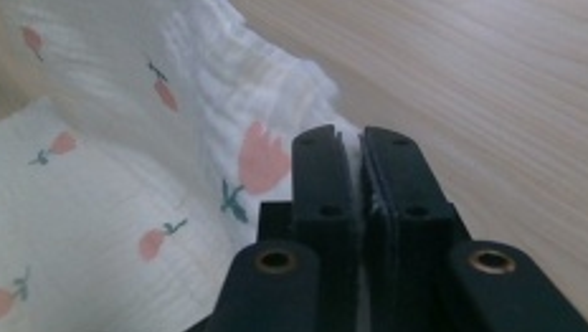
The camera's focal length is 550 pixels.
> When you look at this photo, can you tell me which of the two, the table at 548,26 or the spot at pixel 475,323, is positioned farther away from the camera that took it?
Of the table at 548,26 and the spot at pixel 475,323, the more distant from the viewpoint is the table at 548,26.
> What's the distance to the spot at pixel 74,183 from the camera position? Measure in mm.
The estimated depth of the spot at pixel 74,183 from the camera is 291 millimeters.
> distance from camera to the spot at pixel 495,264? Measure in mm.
The scene depth at the spot at pixel 495,264 is 71 millimeters.
